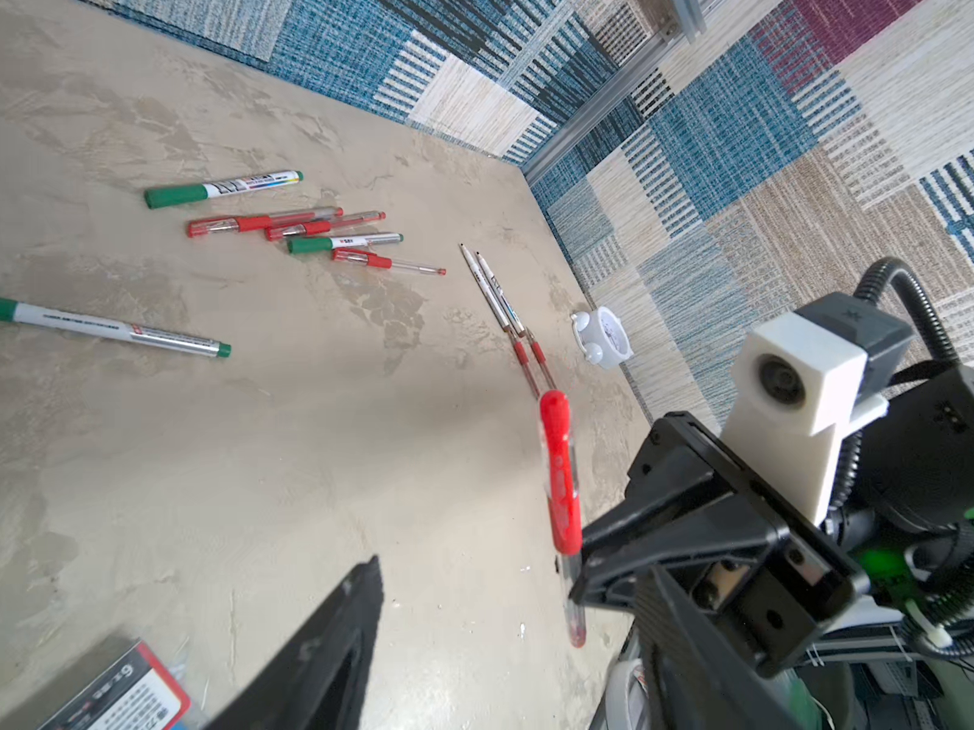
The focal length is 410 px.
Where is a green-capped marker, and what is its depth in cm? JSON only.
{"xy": [184, 193], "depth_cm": 31.1}
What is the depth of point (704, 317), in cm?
77.3
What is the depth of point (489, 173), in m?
0.75
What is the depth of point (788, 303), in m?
0.70
